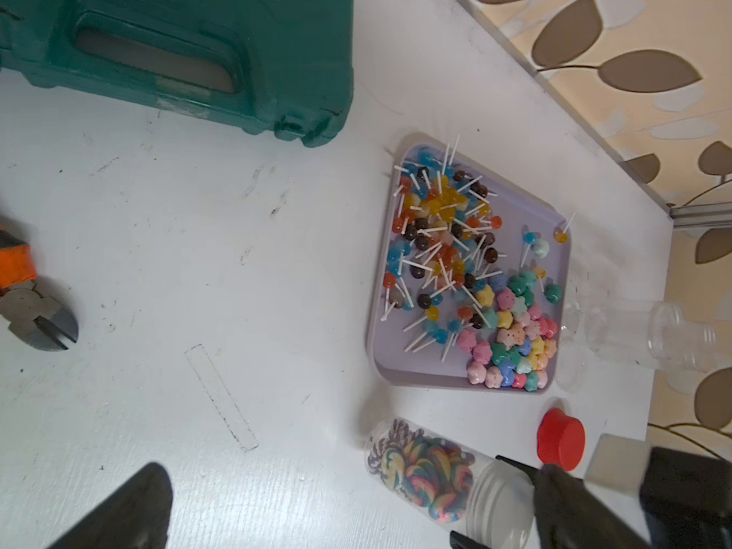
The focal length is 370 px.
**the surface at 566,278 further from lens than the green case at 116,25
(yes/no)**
yes

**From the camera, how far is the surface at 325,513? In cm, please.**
31.7 centimetres.

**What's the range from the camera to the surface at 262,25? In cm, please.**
It's about 22.4 centimetres away.

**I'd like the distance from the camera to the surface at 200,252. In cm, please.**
The surface at 200,252 sits about 25.5 centimetres away.

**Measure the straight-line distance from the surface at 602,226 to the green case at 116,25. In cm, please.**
I get 64.0 centimetres.

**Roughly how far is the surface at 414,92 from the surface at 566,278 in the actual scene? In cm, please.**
~31.4 centimetres

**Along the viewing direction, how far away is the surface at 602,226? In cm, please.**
About 58.4 centimetres.

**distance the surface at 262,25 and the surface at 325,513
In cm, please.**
Approximately 35.3 centimetres.

